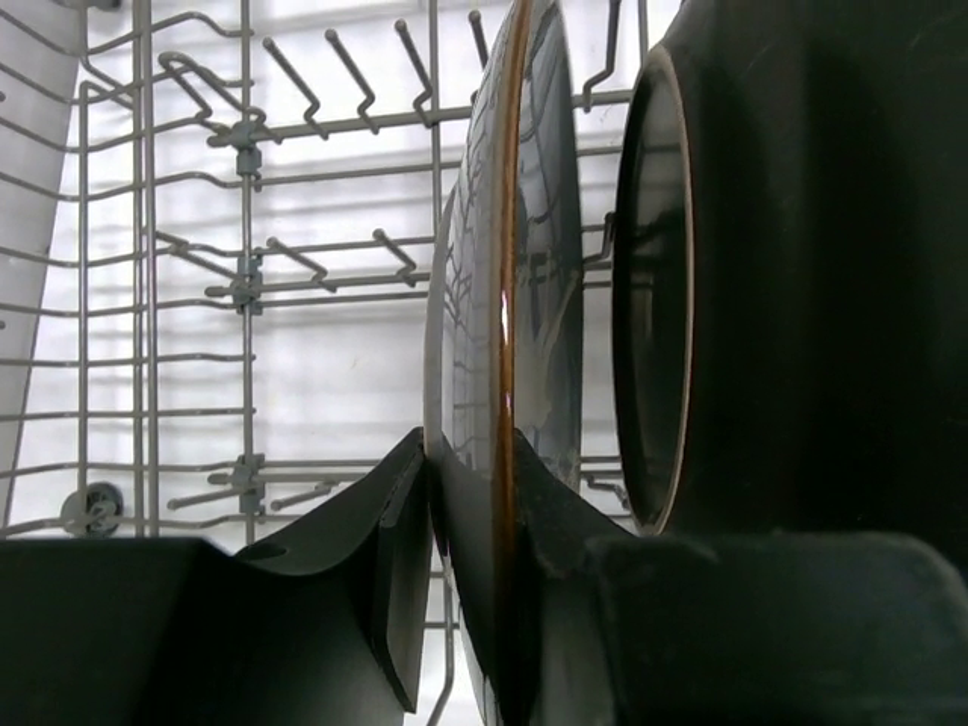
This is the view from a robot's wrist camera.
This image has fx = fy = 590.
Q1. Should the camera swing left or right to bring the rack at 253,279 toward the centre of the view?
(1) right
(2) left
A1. (2) left

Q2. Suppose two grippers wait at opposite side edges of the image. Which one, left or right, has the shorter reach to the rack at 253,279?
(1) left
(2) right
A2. (1) left

